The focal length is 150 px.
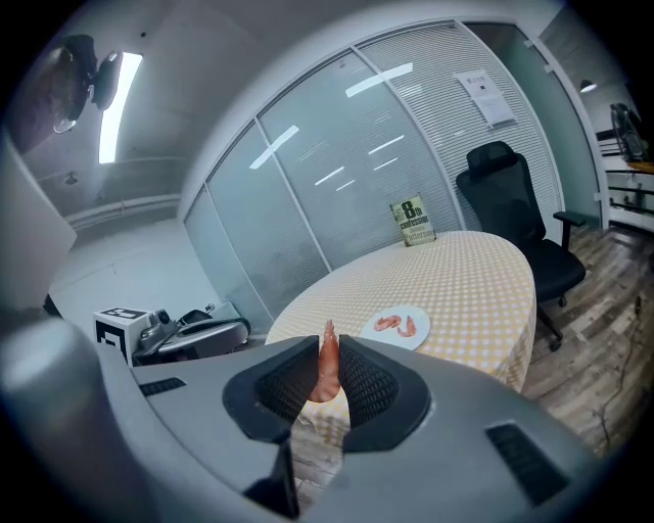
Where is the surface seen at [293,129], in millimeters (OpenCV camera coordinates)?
(-285, -1092, 1039)

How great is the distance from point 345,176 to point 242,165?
1087mm

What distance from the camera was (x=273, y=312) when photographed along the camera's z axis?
178.6cm

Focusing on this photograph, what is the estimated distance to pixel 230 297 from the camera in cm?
208.2

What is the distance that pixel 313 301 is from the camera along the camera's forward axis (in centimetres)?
70.4

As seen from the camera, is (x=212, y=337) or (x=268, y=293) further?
(x=268, y=293)

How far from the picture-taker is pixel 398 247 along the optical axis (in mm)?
866

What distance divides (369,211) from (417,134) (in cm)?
64.9

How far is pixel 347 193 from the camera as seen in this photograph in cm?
108.2

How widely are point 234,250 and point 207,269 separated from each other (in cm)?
91.1

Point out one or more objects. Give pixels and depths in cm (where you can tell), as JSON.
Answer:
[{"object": "white plate", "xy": [403, 326], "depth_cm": 29.5}, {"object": "black office chair", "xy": [511, 220]}, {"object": "small sign", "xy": [411, 220], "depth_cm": 71.0}]

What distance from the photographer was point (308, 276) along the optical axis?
1424mm

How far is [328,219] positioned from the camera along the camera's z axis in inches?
47.10

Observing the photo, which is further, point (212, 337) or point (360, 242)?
point (360, 242)

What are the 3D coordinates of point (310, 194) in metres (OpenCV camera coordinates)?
(-0.145, -0.532, 1.182)

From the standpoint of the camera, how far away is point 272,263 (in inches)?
60.27

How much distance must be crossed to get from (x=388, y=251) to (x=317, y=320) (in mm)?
605

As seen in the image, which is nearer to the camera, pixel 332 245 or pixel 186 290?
pixel 332 245
